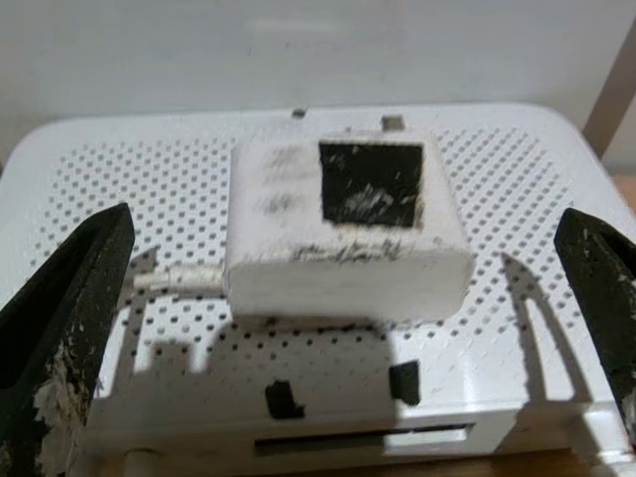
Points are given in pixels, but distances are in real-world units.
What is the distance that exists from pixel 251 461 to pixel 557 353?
0.085 metres

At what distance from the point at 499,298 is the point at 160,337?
0.094m

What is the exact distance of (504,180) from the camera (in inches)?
7.57

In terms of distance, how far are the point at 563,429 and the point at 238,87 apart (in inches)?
6.13

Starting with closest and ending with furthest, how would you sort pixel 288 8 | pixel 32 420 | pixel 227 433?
pixel 32 420
pixel 227 433
pixel 288 8

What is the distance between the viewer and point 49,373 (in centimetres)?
7.5

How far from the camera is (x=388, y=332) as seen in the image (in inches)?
5.81

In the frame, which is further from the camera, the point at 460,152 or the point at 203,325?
the point at 460,152

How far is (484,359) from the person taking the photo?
0.145 metres

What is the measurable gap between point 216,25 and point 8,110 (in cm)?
8.2

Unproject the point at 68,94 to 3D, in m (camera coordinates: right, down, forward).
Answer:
(-0.092, -0.053, 0.202)

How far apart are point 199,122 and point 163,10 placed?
1.59 inches

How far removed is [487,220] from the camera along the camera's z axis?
179 mm

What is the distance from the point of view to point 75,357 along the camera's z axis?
84 millimetres

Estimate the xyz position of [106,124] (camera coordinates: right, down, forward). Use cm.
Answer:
(-7.9, -4.2, 20.4)

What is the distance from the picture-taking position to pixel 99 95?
8.08 inches

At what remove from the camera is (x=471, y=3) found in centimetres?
19.6

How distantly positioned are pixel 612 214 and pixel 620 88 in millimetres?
74

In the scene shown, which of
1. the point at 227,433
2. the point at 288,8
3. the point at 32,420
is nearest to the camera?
the point at 32,420

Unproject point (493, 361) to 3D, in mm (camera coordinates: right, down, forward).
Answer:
(45, 32, 144)

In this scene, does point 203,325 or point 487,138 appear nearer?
point 203,325

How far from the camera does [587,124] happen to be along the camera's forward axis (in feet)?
0.787

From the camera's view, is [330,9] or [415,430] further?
[330,9]
